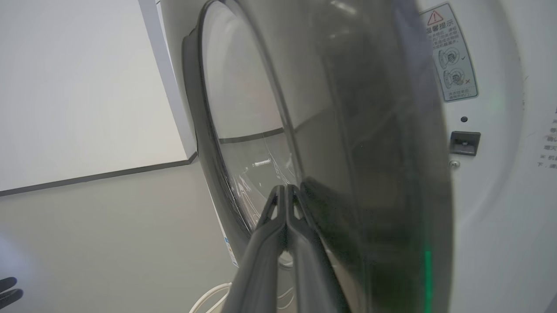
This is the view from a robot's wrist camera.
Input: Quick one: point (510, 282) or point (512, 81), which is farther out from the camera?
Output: Point (510, 282)
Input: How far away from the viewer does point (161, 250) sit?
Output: 76 cm
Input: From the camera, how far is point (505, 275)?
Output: 18 cm
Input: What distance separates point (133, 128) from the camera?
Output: 132 cm
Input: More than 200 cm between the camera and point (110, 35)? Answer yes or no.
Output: No
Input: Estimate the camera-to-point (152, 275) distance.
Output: 66 cm
